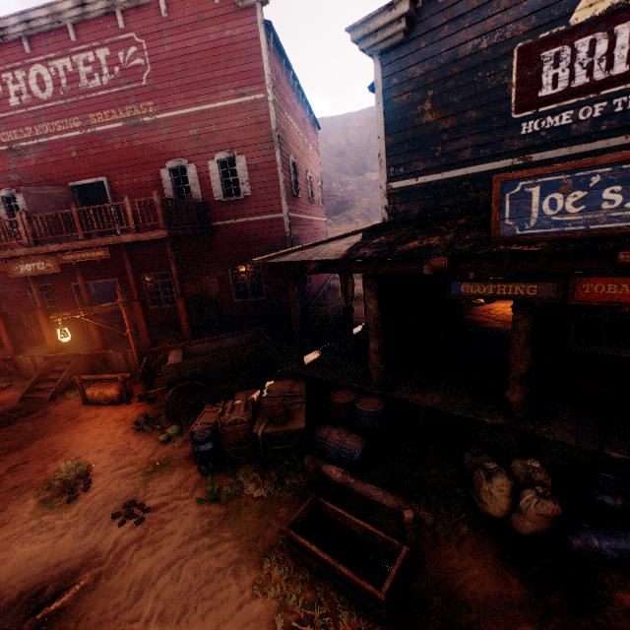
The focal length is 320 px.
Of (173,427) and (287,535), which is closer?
(287,535)

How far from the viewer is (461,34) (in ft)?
18.2

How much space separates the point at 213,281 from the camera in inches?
516

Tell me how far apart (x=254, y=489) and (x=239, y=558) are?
47.4 inches

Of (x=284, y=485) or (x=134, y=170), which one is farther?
(x=134, y=170)

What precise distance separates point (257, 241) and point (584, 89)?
9.92m

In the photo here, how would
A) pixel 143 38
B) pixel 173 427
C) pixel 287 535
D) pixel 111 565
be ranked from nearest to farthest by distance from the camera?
1. pixel 287 535
2. pixel 111 565
3. pixel 173 427
4. pixel 143 38

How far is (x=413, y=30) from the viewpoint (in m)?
5.98

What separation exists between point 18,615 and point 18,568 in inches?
34.2

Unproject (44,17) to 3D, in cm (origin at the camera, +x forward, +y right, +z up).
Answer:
(1119, -960, 1058)

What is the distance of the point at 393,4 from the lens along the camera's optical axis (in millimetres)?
5754

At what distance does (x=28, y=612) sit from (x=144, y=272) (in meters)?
11.6

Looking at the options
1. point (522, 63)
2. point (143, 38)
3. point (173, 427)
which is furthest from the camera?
point (143, 38)

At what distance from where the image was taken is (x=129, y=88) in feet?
38.0

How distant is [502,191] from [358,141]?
65286mm

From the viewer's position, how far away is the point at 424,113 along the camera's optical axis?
6246 millimetres

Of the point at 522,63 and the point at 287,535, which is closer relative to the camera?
the point at 287,535

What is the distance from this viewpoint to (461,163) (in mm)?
6086

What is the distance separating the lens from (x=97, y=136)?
12.2m

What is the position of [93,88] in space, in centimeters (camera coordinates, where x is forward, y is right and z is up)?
(1179, -831, 849)

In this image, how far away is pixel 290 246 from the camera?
12.2 meters

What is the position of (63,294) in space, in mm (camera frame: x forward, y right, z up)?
(14445, -11534, 925)

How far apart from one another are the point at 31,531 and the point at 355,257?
23.5 ft
